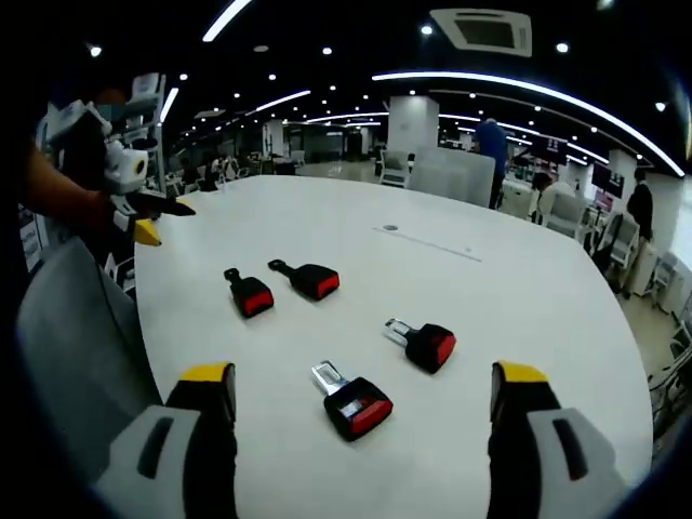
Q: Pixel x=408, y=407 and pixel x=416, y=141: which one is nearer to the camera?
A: pixel x=408, y=407
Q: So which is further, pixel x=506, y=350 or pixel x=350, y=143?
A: pixel x=350, y=143
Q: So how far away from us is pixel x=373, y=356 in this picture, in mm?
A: roughly 241 mm
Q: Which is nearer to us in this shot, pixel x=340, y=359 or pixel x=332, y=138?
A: pixel x=340, y=359
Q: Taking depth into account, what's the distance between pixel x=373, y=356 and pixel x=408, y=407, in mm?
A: roughly 73 mm
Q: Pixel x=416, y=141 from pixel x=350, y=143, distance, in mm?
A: roughly 1937 mm
